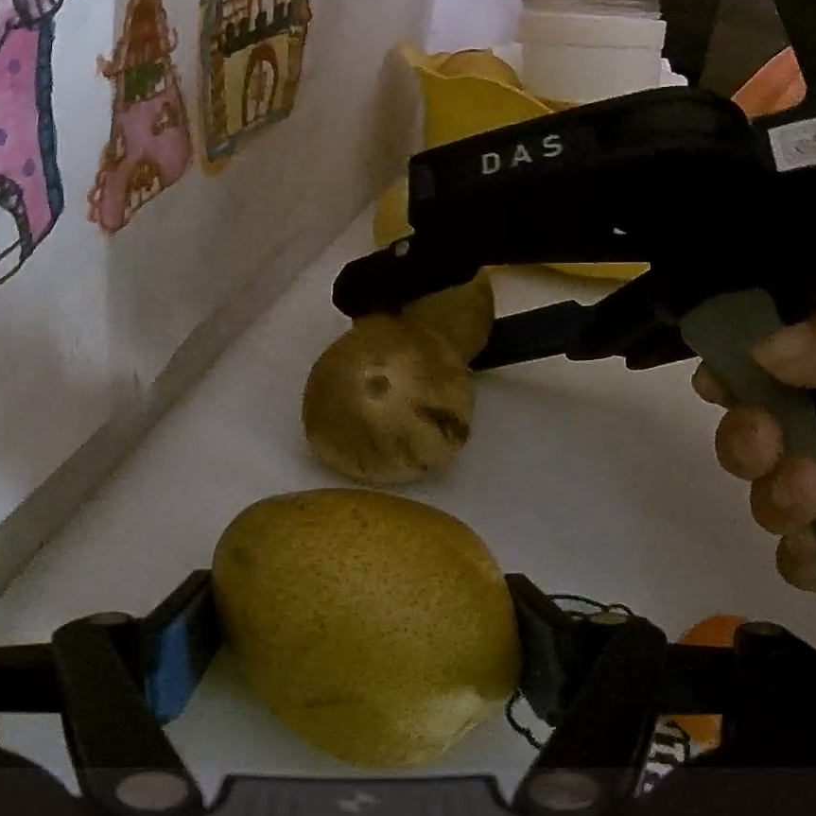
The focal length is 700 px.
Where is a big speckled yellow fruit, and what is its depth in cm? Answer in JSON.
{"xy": [364, 609], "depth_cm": 11.6}
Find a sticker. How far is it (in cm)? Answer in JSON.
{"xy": [149, 147], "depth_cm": 15.7}
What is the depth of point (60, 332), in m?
0.142
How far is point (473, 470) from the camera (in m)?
0.230
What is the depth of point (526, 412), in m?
0.262
